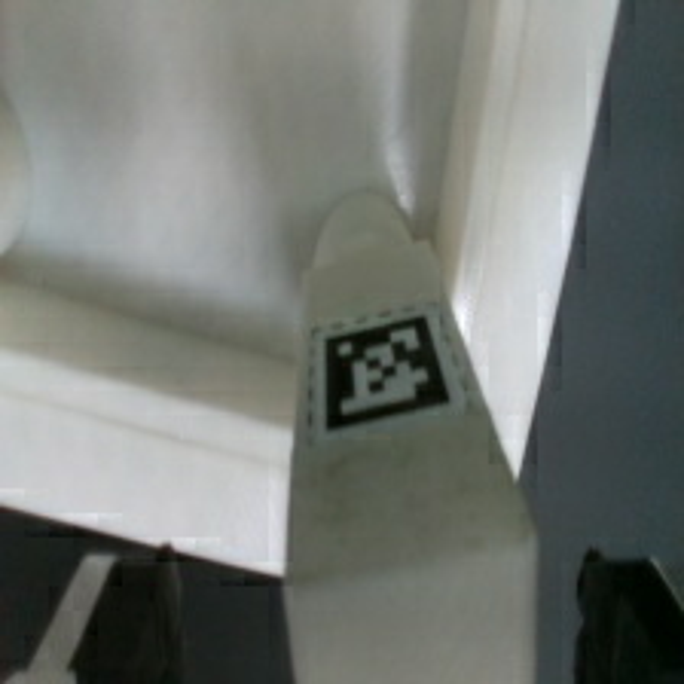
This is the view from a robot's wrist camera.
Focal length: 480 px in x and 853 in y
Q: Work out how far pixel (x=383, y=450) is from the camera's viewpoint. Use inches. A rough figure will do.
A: Approximately 3in.
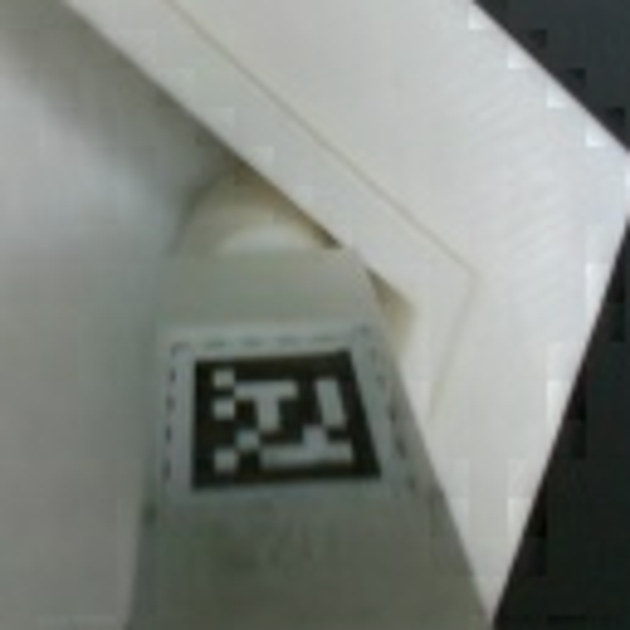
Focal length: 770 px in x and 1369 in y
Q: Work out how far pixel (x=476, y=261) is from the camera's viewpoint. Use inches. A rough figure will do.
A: Approximately 5in.
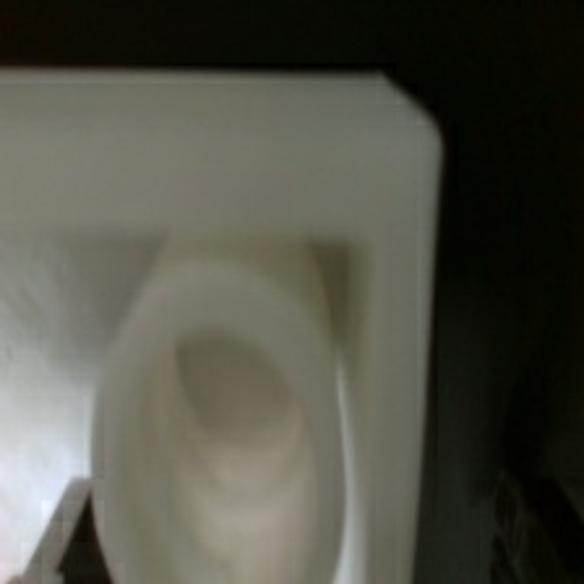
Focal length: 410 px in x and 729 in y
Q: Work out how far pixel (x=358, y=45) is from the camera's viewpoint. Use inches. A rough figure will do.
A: Approximately 3in.
